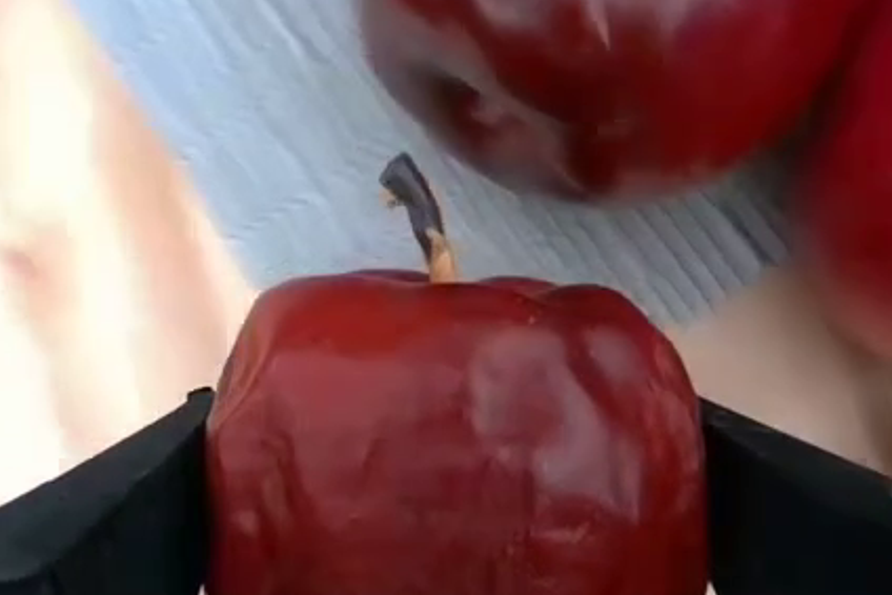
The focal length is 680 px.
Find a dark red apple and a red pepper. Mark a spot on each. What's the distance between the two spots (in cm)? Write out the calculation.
Dark red apple: pixel (602, 49), depth ≈ 9.0 cm
Red pepper: pixel (459, 446), depth ≈ 7.2 cm
Difference across the image ≈ 5.3 cm
Depth difference = 9.0 − 7.2 = 1.8 cm
Straight-line distance = √(difference across the image² + depth difference²) = √(5.3² + 1.8²) = 5.6 cm
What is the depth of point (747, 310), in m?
0.145
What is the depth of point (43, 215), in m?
0.170
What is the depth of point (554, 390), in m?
0.075
